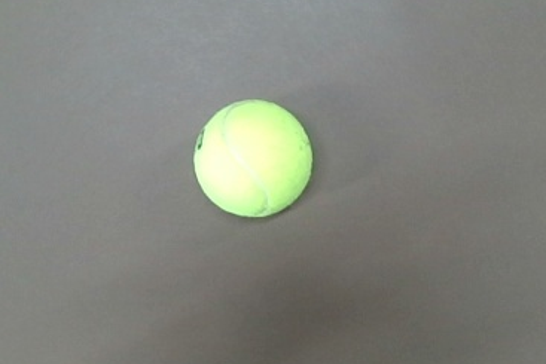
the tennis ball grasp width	0.063 m
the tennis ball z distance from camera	0.298 m
